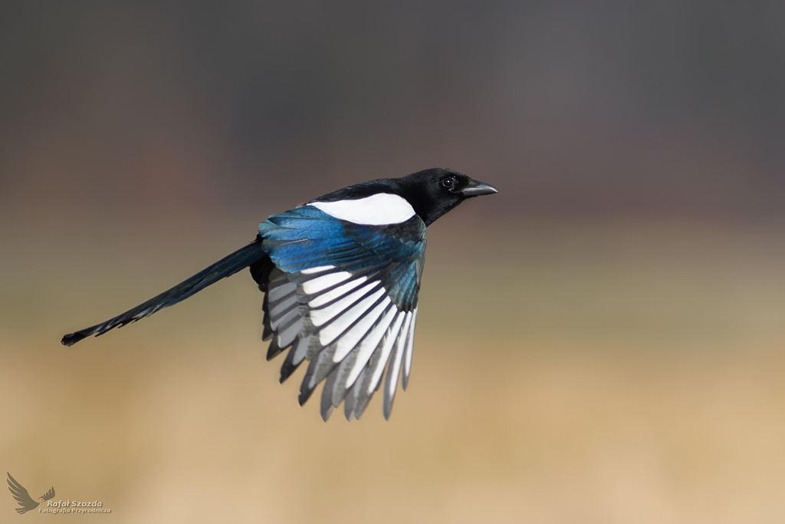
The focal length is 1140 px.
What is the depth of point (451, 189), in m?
1.368
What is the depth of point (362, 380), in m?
1.020
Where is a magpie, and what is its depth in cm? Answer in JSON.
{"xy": [337, 285], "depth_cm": 109.0}
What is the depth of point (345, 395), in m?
1.008
